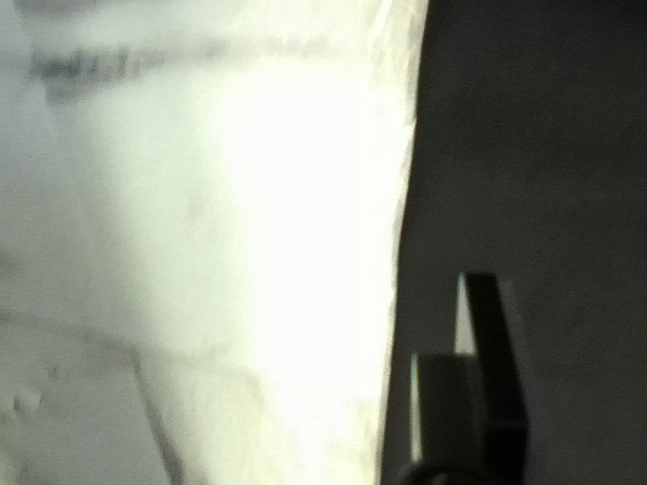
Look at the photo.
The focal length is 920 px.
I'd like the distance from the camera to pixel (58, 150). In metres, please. Looks like 0.287 m.
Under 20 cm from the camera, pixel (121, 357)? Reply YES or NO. NO
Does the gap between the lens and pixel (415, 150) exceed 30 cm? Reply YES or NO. NO
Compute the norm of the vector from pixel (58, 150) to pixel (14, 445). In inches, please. Close to 6.5 in.
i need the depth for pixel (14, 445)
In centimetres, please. Roughly 39.7 cm.
